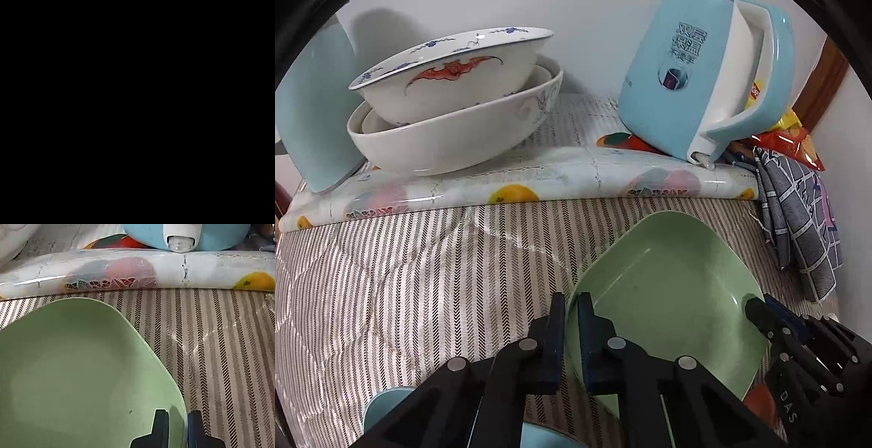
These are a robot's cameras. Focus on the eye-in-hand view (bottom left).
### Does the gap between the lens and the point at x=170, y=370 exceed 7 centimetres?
Yes

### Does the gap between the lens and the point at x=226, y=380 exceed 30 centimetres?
No

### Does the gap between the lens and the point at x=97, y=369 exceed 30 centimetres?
No

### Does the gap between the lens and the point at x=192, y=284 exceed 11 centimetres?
Yes

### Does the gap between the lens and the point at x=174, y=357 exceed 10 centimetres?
Yes

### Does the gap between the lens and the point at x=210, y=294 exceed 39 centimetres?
No

